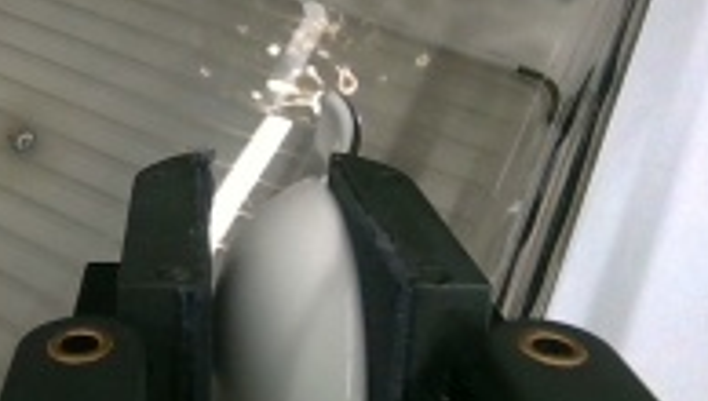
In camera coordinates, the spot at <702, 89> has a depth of 22.6 centimetres.
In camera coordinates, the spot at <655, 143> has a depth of 21.8 centimetres.
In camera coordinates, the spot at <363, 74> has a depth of 22.4 centimetres.
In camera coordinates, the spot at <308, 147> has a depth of 21.3 centimetres.
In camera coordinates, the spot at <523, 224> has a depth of 20.3 centimetres.
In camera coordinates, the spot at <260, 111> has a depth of 21.7 centimetres.
